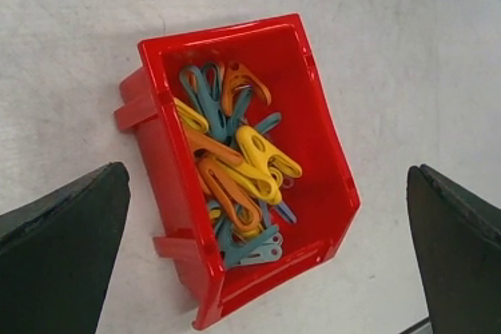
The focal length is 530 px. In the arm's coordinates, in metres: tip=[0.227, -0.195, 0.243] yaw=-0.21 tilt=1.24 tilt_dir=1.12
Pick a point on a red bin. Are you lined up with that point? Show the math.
Red bin: at (243, 155)
Where the gripper would land if it went straight down: (73, 221)
Error right in the picture ≈ 0.098 m
Error up in the picture ≈ 0.049 m
Picture right, in the arm's axes = (cos(yaw), sin(yaw)) = (cos(-0.21), sin(-0.21)) = (0.978, -0.208)
Picture up, in the arm's axes = (-sin(yaw), cos(yaw)) = (0.208, 0.978)
Move = error right · picture right + error up · picture up = 0.098 · (0.978, -0.208) + 0.049 · (0.208, 0.978) = (0.106, 0.028) m
Goal = tip + move = (0.227, -0.195) + (0.106, 0.028) = (0.333, -0.167) m
Length of the move = √(0.106² + 0.028²) = 0.110 m
Lined up (within 0.02 m)? 0.110 ≥ 0.02, so no
